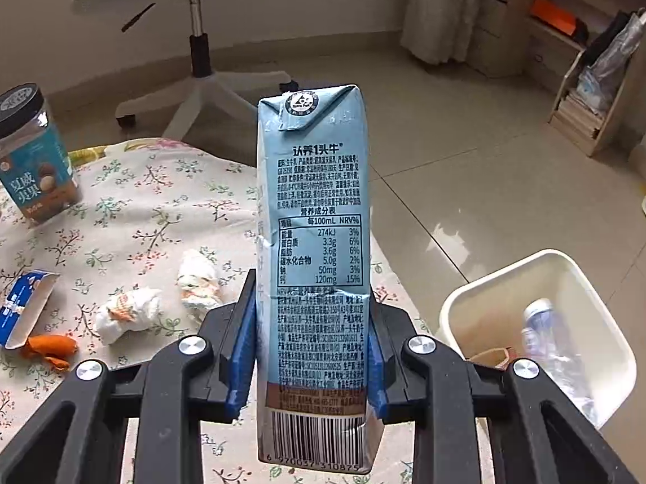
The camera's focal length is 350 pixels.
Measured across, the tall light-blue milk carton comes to 3.2 cm.
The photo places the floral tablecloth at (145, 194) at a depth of 40.2 cm.
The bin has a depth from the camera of 33.7 cm.
